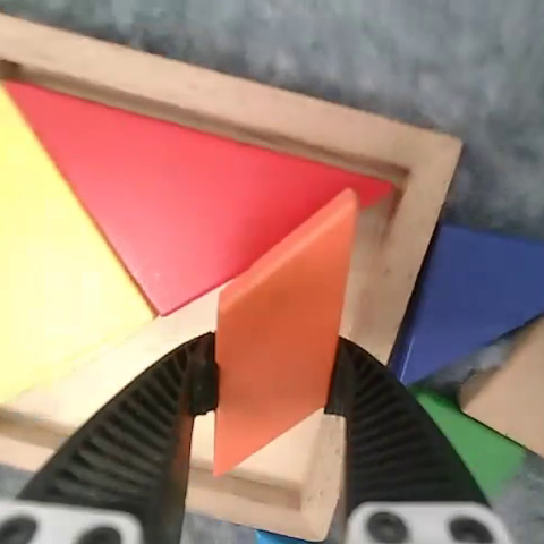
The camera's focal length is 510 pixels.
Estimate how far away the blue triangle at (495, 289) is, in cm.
13.6
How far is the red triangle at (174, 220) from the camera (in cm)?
13.2
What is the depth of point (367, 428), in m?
0.10
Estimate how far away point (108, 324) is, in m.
0.14
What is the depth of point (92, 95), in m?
0.12
